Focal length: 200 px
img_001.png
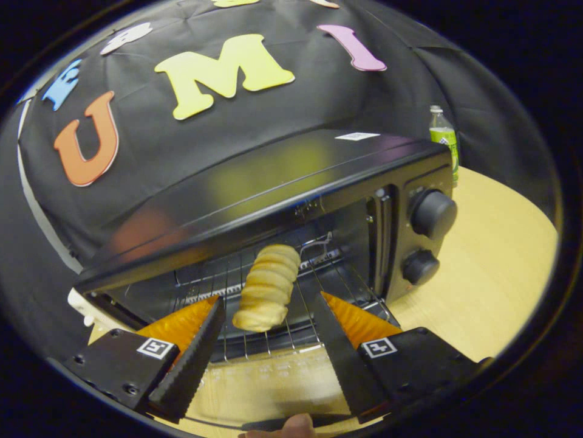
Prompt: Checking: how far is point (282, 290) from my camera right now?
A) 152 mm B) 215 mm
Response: A

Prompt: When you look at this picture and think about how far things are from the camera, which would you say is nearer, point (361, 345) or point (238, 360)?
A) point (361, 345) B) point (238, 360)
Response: A

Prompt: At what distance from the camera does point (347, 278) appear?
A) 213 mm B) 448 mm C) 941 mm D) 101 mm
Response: A

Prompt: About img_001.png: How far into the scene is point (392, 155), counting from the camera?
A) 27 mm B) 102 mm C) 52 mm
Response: B

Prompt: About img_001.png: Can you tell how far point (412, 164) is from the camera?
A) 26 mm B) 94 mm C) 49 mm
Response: B

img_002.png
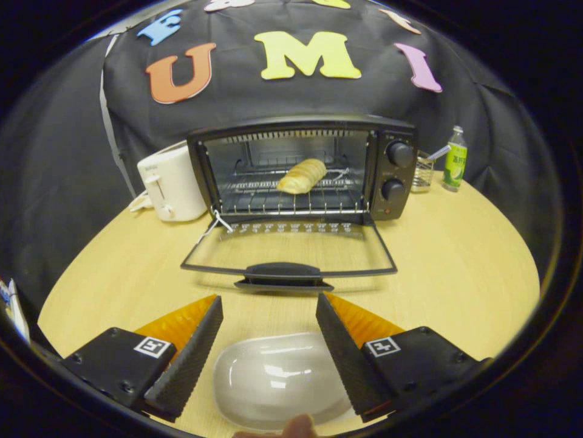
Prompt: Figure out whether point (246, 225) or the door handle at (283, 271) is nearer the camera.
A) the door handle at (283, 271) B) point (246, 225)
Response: A

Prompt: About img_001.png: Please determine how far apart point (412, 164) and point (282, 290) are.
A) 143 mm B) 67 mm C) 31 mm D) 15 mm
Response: A

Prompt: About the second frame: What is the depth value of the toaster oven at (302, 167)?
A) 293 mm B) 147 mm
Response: A

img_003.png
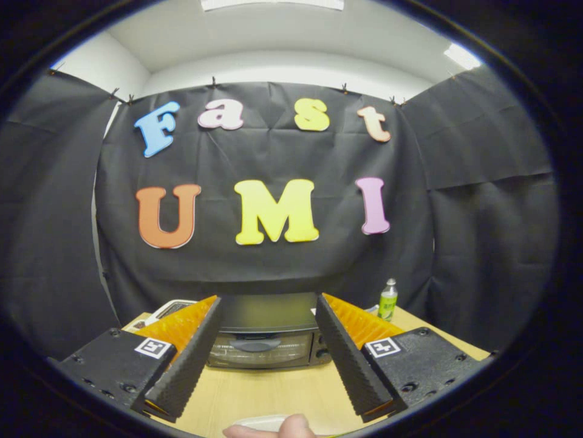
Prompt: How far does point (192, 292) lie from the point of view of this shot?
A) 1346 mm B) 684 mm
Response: B

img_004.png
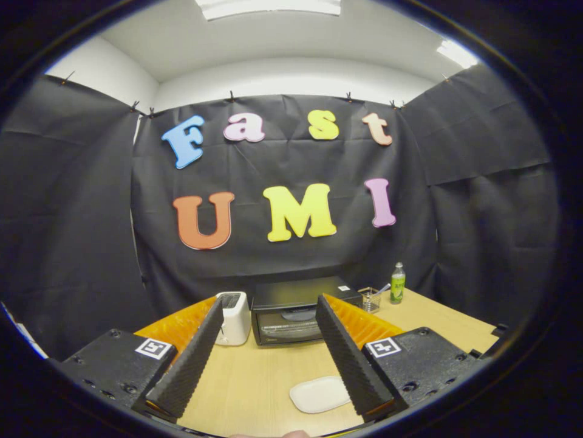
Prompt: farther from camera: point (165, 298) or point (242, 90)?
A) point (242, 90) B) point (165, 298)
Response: A

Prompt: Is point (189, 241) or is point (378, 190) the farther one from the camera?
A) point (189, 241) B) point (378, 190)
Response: B

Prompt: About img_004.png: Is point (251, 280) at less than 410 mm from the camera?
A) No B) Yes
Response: A

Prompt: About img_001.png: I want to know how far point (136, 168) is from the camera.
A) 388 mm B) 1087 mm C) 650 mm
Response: A

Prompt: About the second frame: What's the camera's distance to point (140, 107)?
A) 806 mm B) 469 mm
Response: B

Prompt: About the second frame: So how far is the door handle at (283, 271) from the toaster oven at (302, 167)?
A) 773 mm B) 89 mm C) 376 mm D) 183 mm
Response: D

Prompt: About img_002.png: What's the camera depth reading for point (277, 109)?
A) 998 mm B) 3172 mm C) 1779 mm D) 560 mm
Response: D

